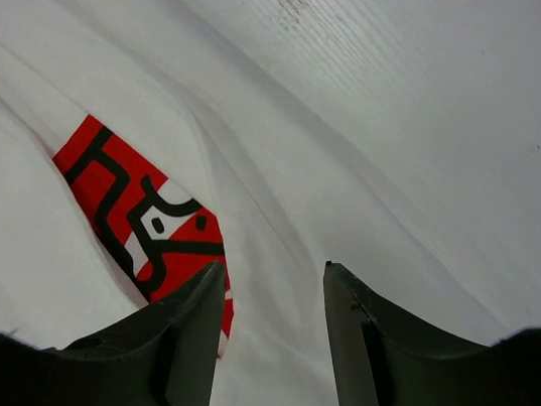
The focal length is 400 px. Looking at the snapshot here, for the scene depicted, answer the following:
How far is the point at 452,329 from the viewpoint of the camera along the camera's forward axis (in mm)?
205

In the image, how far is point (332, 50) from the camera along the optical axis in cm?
19.6

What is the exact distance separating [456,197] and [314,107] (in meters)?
0.084

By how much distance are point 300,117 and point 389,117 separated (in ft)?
0.143

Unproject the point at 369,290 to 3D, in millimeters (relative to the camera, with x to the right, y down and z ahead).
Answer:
(27, 24, 108)

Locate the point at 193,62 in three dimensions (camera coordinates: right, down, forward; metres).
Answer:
(-0.039, -0.072, 0.205)

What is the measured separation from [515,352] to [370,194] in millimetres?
168

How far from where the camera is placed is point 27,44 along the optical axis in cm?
21.6

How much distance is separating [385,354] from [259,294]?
0.152 m

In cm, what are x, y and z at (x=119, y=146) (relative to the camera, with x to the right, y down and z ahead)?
(-8.3, -3.1, 21.9)

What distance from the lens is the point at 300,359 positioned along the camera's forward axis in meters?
0.218

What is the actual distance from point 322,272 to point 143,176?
0.363ft

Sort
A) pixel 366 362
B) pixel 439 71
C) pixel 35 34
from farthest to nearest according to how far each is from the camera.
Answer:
pixel 35 34 > pixel 439 71 > pixel 366 362

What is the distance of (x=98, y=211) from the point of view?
22.5 centimetres

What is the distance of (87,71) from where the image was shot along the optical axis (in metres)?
0.213

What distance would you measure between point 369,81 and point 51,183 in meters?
0.182

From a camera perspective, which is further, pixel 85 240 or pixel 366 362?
pixel 85 240

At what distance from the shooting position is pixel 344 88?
0.648 ft

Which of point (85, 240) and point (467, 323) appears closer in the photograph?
point (467, 323)

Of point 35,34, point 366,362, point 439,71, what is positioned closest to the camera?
point 366,362

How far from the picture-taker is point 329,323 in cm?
13.9

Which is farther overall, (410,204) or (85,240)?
(85,240)

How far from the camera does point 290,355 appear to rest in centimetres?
21.9
